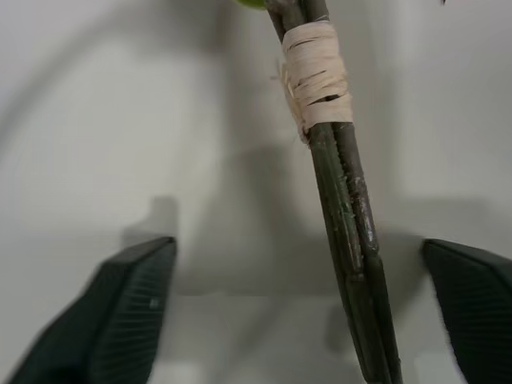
Distance of the tape wrap from the lens, in cm?
About 8 cm from the camera.

So how long's the tape wrap, in cm?
It measures roughly 2 cm.

need distance the bundled stems to the tape wrap
(in cm)
Roughly 4 cm in a straight line.

